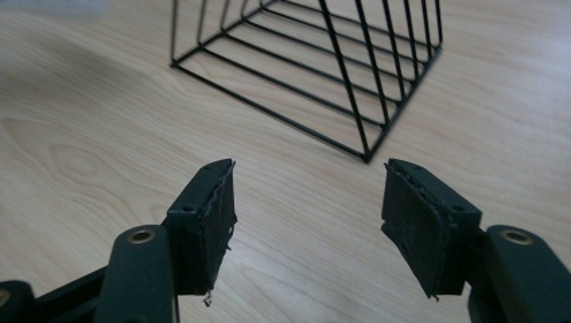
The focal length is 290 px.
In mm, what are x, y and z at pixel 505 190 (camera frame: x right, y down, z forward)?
(138, 18, 181)

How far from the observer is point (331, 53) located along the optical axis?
0.266m

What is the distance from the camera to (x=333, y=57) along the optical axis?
0.264 meters

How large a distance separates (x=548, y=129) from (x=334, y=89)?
0.515ft

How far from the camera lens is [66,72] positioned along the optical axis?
0.851 feet

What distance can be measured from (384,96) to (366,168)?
0.202ft

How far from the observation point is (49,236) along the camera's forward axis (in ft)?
0.548

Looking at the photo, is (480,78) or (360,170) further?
(480,78)

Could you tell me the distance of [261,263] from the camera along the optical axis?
15.7 cm

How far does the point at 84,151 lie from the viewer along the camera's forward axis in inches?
8.03

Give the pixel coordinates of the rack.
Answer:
[323,61]

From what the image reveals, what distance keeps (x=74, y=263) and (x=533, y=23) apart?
441 mm

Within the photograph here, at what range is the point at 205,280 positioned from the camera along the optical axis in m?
0.072

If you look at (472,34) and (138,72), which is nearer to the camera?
(138,72)

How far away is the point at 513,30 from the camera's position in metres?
0.291

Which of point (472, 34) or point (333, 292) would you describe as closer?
point (333, 292)

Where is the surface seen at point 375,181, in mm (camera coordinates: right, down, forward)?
(58, 12, 186)

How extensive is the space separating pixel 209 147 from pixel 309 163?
0.071 metres
